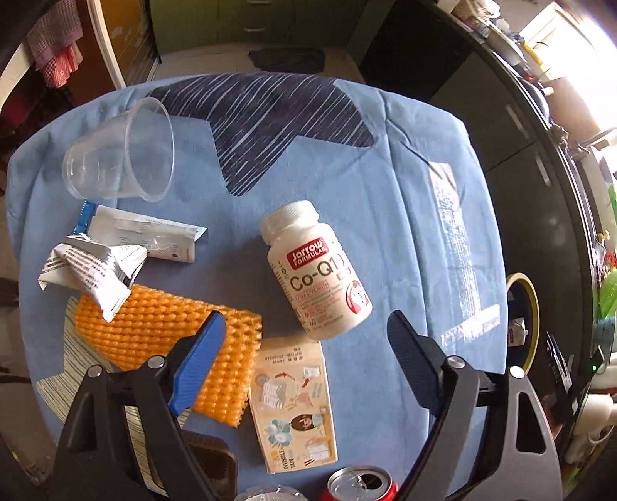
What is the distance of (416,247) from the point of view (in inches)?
8.04

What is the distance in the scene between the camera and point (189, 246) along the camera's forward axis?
137mm

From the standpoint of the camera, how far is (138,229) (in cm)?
13.1

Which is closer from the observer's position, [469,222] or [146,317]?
[146,317]

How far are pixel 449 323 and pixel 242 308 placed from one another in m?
0.19

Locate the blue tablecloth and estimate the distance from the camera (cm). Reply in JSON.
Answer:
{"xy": [405, 200], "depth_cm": 21.1}

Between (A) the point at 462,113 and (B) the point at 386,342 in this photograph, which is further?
(A) the point at 462,113

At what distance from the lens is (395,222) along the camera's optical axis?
0.20 m

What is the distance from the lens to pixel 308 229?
13.7cm

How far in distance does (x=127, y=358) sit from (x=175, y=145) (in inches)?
6.80

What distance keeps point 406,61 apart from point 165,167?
119.0cm

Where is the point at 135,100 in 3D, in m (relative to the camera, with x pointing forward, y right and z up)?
(0.147, -0.164, 0.147)

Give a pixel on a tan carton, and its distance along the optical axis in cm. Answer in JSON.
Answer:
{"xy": [295, 401], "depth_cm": 14.2}

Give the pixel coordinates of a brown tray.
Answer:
(210, 463)

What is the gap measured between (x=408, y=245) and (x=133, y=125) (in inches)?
11.09

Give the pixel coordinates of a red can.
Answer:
(361,484)

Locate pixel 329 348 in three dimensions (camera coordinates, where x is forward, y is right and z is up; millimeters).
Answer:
(169, 18, -72)

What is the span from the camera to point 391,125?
0.698 feet

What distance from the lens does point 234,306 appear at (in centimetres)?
16.0

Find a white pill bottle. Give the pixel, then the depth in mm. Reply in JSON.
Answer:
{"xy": [316, 270], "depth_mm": 132}

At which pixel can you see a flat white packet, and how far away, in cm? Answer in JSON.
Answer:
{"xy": [147, 235], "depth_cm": 13.2}

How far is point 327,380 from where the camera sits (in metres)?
0.16
